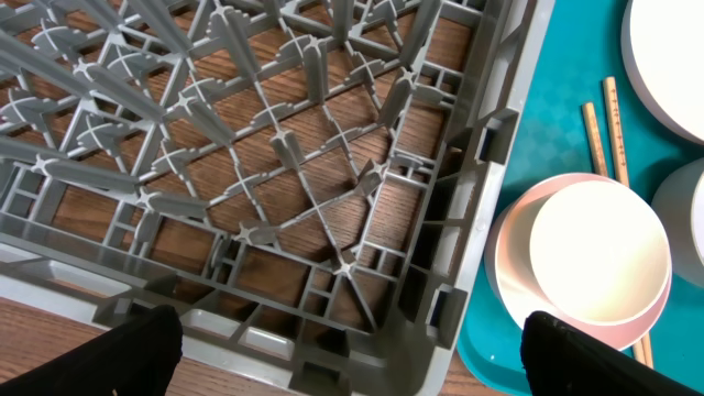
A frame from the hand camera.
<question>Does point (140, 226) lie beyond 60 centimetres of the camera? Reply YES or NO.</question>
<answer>NO.</answer>
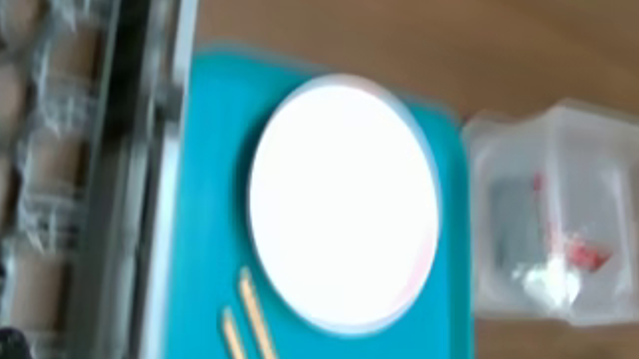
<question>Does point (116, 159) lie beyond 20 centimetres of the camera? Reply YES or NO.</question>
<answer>YES.</answer>
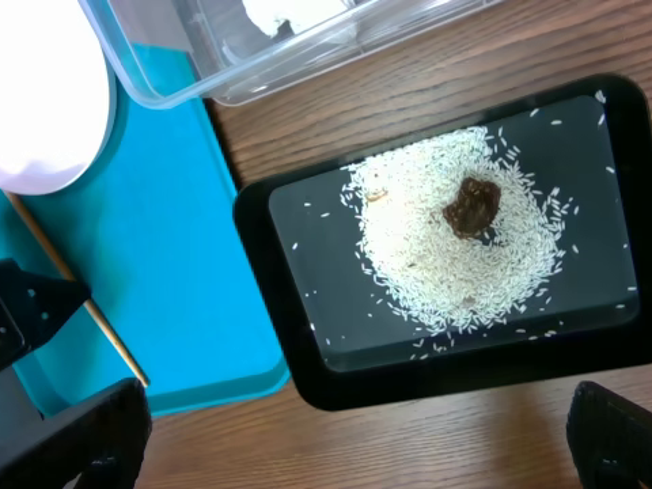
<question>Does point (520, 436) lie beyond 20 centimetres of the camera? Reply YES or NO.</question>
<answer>YES.</answer>
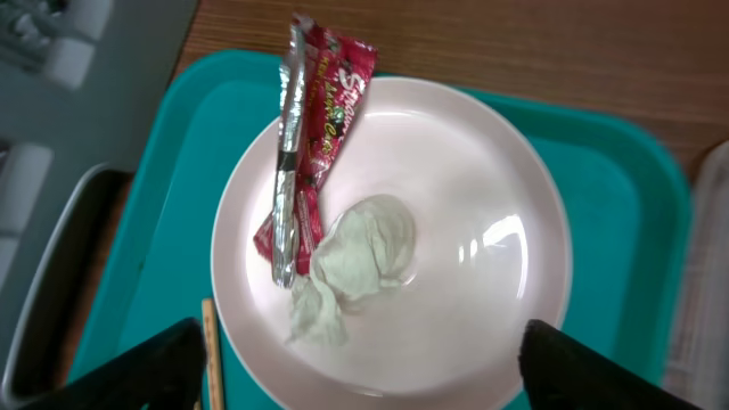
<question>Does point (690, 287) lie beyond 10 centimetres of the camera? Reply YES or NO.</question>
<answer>YES.</answer>
